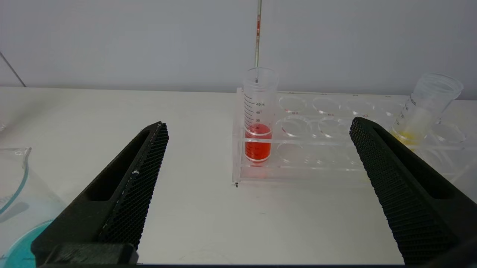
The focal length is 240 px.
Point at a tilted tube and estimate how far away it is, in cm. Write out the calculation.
Pixel: (421, 112)
Endpoints: (410, 95), (438, 118)
Span in the image = √((438 − 410)² + (118 − 95)²) = 36 px
Actual span ≈ 3.1 cm
Distance from the camera = focal length × actual span / span in the image = 240 × 3.1 / 36 = 20.7 cm
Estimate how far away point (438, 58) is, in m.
0.359
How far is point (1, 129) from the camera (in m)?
0.334
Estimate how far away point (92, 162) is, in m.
0.293
